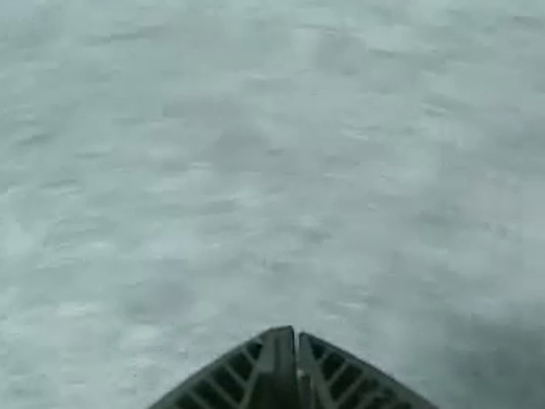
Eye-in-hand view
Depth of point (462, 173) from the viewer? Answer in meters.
0.21 m

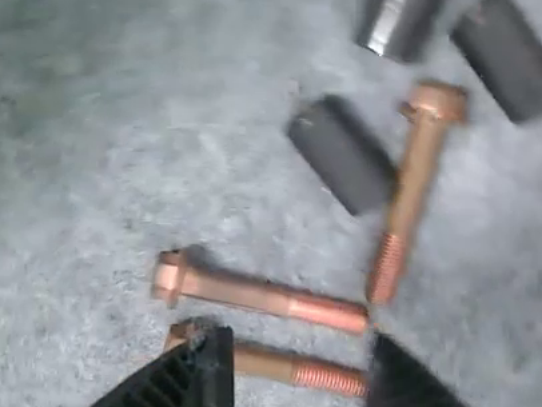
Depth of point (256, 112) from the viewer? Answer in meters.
0.19 m

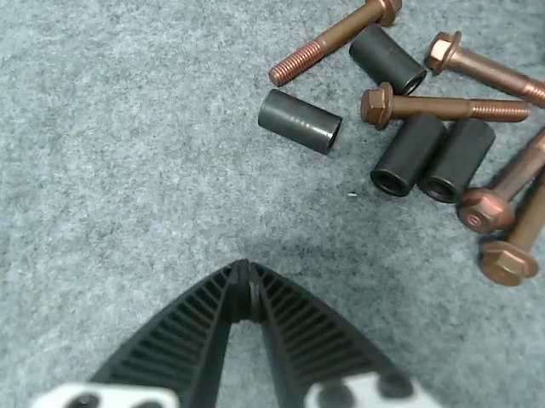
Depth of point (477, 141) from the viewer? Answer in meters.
0.16 m

